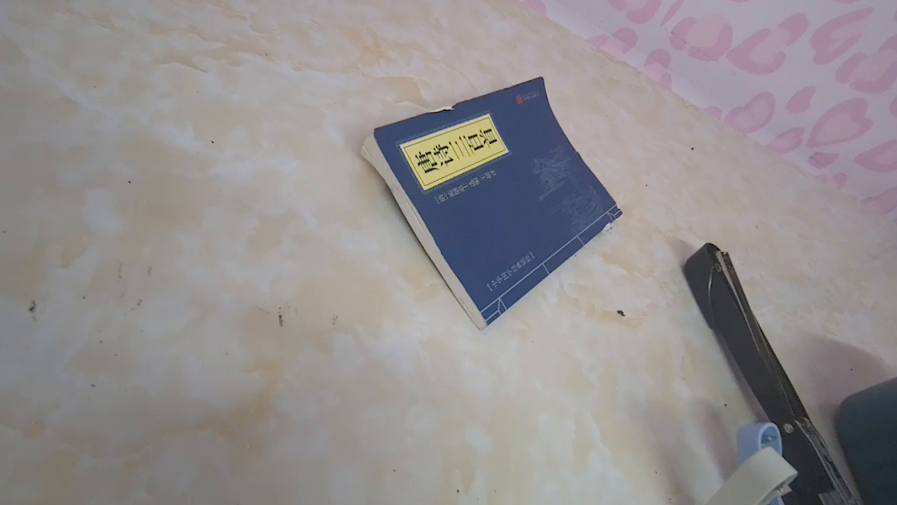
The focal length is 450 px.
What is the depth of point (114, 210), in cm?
21.6
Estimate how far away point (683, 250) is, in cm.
41.1
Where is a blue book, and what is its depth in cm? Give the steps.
Pixel: (502, 198)
Edge pixels: (447, 109), (552, 270)
Span in pixels = √((552 - 447)² + (270 - 109)²) = 192 px
True span ≈ 12.6 cm
Depth = focal length × true span / span in pixels = 450 × 12.6 / 192 = 29.5 cm
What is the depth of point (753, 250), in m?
0.468
